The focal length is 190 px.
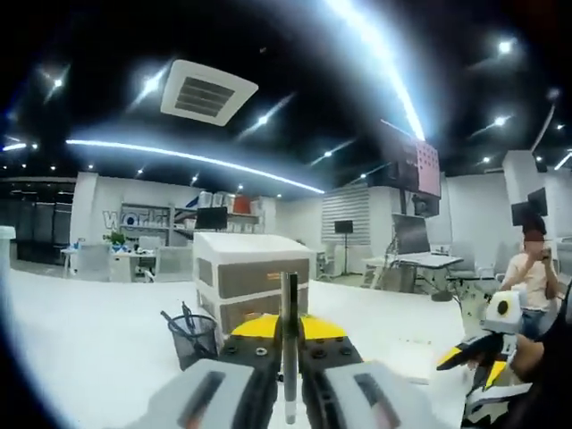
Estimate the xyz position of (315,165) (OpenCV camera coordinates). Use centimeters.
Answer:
(60.0, -140.4, 416.3)

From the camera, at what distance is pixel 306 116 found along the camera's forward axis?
2.471 meters

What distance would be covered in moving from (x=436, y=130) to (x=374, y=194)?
8.991ft

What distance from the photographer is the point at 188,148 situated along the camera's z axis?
3.082 meters

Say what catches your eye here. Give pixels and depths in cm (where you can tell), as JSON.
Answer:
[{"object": "person", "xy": [532, 268]}, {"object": "slim grey pen", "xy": [289, 299], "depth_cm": 10.7}, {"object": "beige drawer cabinet", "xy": [253, 276], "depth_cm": 32.8}, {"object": "black mesh pen cup", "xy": [192, 338]}]

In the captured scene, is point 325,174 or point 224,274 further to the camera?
point 325,174

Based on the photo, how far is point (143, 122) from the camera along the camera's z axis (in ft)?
6.510

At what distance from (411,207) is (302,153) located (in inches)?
118.91

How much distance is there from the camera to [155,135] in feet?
7.942

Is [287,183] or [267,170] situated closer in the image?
[267,170]

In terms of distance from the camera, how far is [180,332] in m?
0.233

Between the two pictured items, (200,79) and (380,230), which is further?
(380,230)

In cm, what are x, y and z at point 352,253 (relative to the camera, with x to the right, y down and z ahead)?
(168.4, 71.4, 484.6)

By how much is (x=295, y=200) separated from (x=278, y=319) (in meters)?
6.114

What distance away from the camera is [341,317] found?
534 mm

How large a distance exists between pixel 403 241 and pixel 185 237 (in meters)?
4.926

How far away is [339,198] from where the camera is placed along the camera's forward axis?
5.339m

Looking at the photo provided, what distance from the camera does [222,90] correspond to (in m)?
1.479
